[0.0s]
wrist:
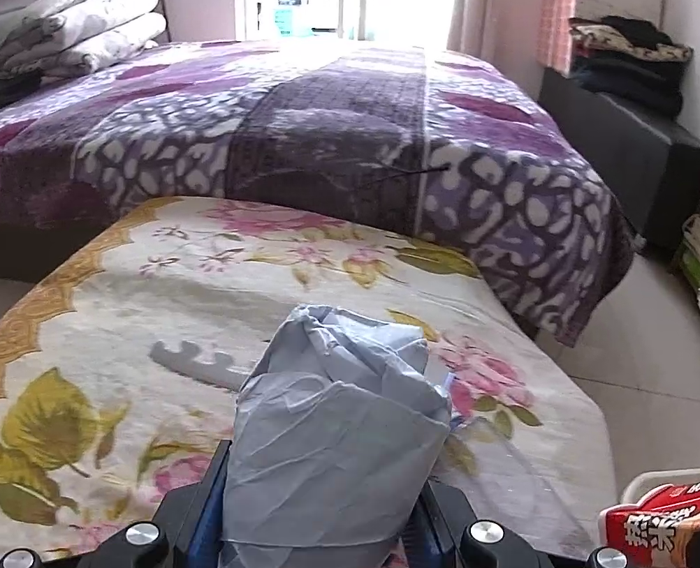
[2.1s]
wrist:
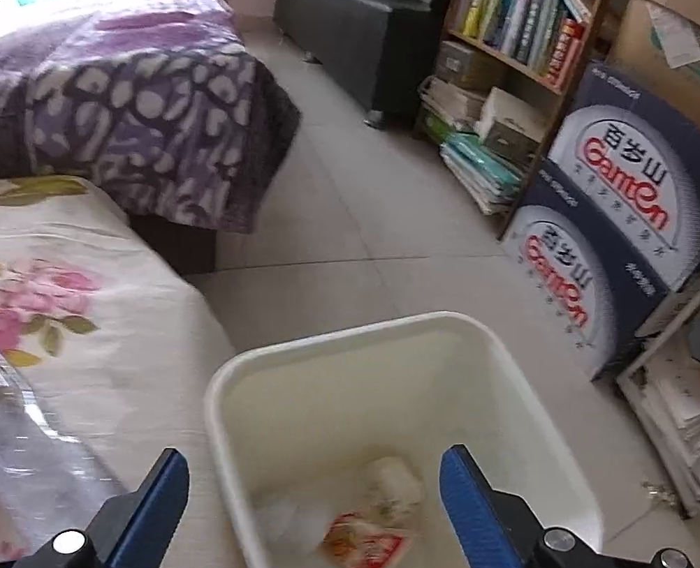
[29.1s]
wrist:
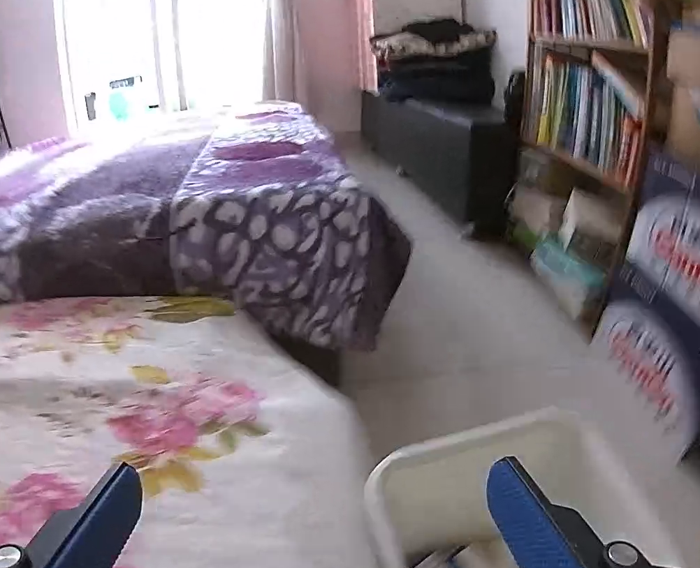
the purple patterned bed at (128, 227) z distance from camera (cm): 55.3
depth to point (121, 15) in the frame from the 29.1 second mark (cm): 200.8
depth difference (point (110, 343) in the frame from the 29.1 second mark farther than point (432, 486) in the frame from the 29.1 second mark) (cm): 9.2
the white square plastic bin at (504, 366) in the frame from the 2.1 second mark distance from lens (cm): 31.0
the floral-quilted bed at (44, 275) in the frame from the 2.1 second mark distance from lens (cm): 28.3
